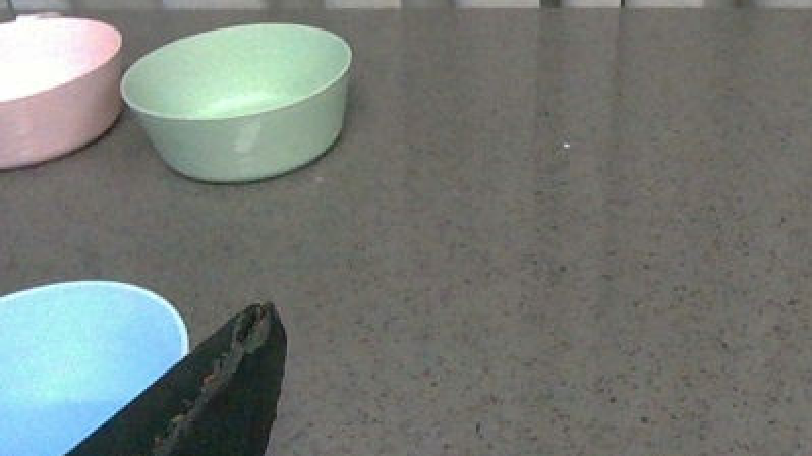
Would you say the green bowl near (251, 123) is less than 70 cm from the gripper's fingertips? Yep.
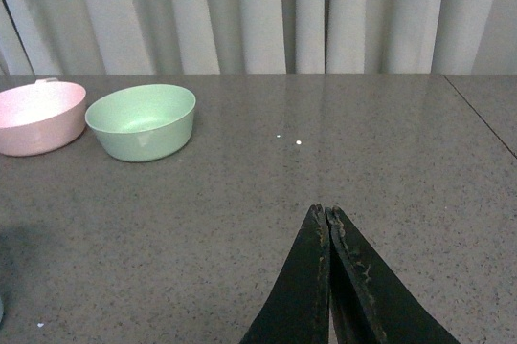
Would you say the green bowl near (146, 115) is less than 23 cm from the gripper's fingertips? Nope.
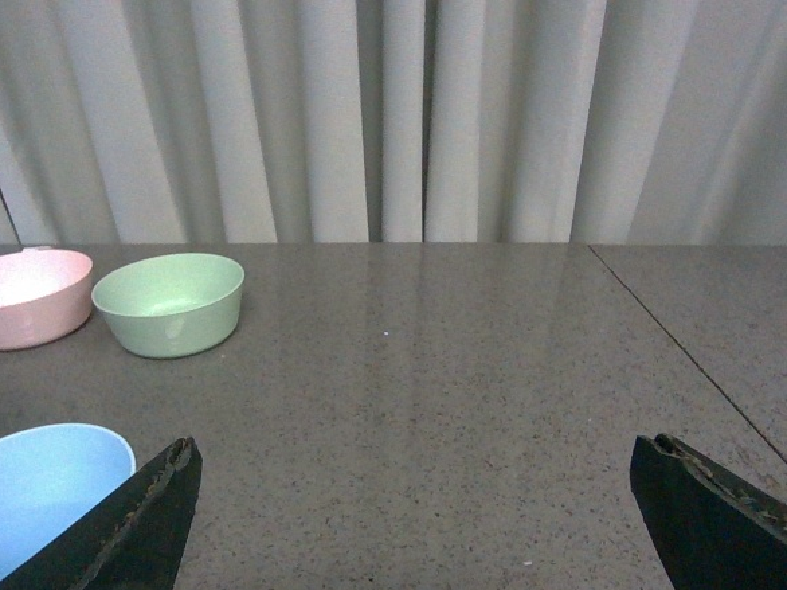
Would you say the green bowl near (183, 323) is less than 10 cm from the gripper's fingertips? Nope.
